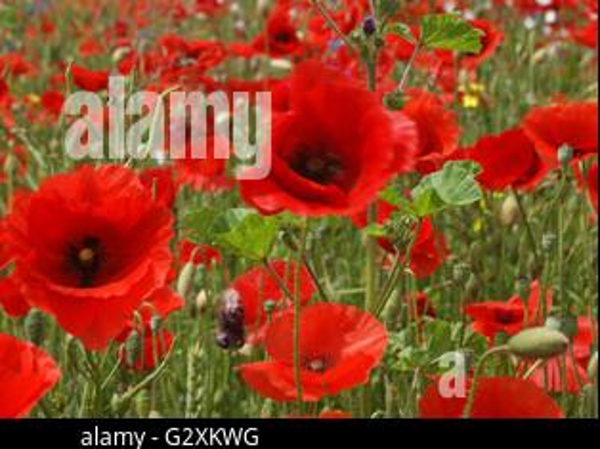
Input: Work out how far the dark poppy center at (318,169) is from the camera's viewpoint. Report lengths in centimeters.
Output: about 57 cm
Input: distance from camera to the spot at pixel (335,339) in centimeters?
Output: about 58 cm
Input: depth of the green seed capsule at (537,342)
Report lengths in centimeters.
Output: about 53 cm
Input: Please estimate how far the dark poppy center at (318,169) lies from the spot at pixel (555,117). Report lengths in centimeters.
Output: about 24 cm
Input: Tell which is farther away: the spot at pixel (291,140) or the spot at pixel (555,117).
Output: the spot at pixel (555,117)
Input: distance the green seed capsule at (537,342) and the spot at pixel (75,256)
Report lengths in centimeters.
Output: about 17 cm
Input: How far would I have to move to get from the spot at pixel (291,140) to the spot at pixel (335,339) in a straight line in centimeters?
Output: about 8 cm
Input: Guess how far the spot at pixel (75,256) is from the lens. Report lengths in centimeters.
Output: about 58 cm
